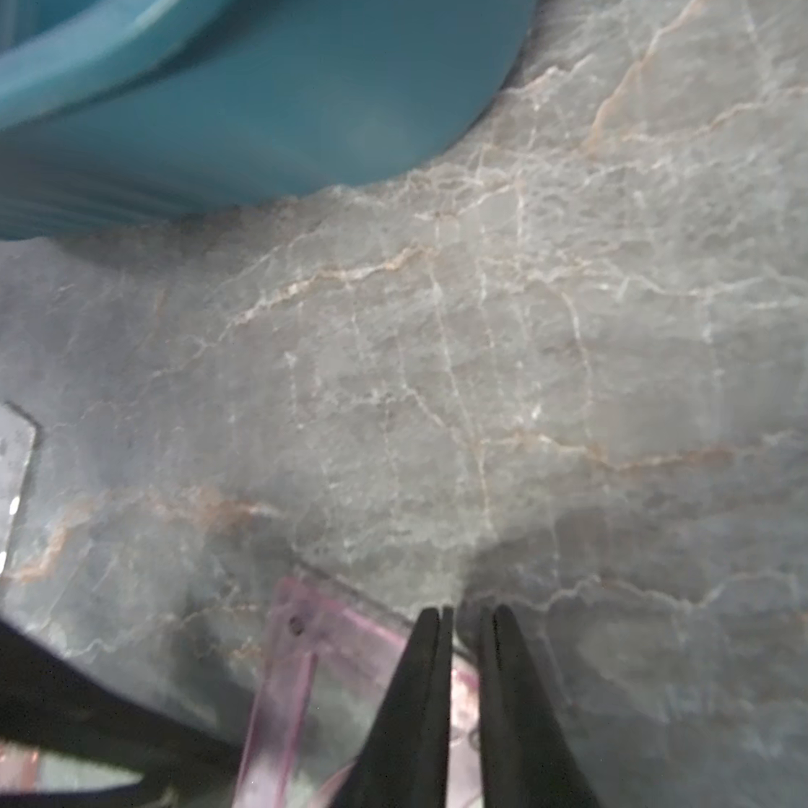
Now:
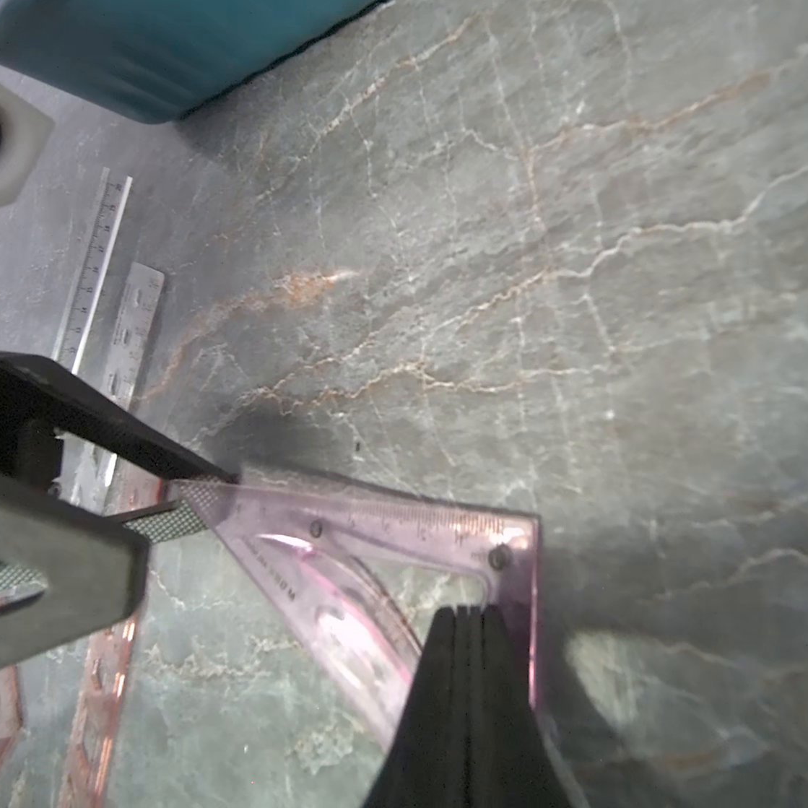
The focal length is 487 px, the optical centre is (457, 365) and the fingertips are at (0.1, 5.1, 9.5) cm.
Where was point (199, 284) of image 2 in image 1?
[83, 457]
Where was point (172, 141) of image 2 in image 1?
[36, 252]
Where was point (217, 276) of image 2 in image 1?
[106, 455]
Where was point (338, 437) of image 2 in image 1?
[264, 705]
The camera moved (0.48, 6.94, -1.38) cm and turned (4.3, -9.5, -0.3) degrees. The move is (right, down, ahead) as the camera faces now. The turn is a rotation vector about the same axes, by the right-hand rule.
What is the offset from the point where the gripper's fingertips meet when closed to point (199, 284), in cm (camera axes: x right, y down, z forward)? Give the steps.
Same point in image 1: (83, 457)
Lens distortion: small
Without the rotation = (83, 457) rotated by (-4.3, 9.5, 0.3) degrees = (193, 482)
Disparity in y = 482 - 284 = 198 px
Pixels from centre = 482 - 365 = 117 px
Depth = (focal length · move down - pixels from centre · move ahead) / disparity = (487 · 6.94 - 117 · (-1.38)) / 198 = (3379.78 - (-161.46)) / 198 = 3541.24 / 198 = 17.9 cm
Right of the camera ≈ -9.5 cm
Down from the camera ≈ -2.8 cm
From the fingertips = (right, down, depth) - fingertips = (-9.5, -2.8, 17.9) - (0.1, 5.1, 9.5) = (-9.6, -7.9, 8.4) cm
Is that point where the fingertips would close? no
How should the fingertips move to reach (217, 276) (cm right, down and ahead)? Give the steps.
Same point in image 1: (106, 455)
Lens distortion: small
Without the rotation = (106, 455) rotated by (-4.3, 9.5, 0.3) degrees = (212, 481)
Disparity in y = 481 - 276 = 205 px
Pixels from centre = 481 - 365 = 116 px
Depth = (focal length · move down - pixels from centre · move ahead) / disparity = (487 · 6.94 - 116 · (-1.38)) / 205 = (3379.78 - (-160.08)) / 205 = 3539.86 / 205 = 17.3 cm
Right of the camera ≈ -8.5 cm
Down from the camera ≈ -2.9 cm
From the fingertips = (right, down, depth) - fingertips = (-8.5, -2.9, 17.3) - (0.1, 5.1, 9.5) = (-8.6, -8.0, 7.8) cm
Is that point where the fingertips would close? no
